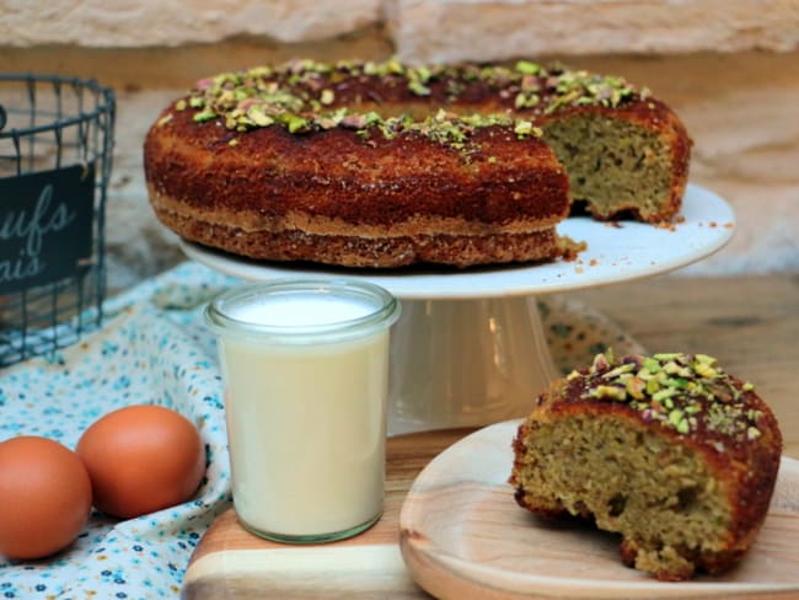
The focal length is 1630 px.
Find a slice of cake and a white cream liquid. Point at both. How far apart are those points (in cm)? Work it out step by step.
Slice of cake: pixel (653, 459), depth ≈ 58.9 cm
White cream liquid: pixel (305, 421), depth ≈ 62.2 cm
Offset across the image ≈ 12.8 cm
Depth offset = 62.2 - 58.9 = 3.3 cm
Total distance = sqrt(offset across the image^2 + depth offset^2) = sqrt(12.8^2 + 3.3^2) = 13.2 cm
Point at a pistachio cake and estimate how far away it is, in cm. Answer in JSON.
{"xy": [409, 160], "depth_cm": 72.0}
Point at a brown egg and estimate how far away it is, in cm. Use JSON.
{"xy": [141, 460], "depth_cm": 66.0}
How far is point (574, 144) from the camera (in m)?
0.842
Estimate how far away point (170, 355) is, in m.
0.775
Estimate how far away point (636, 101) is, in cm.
82.7
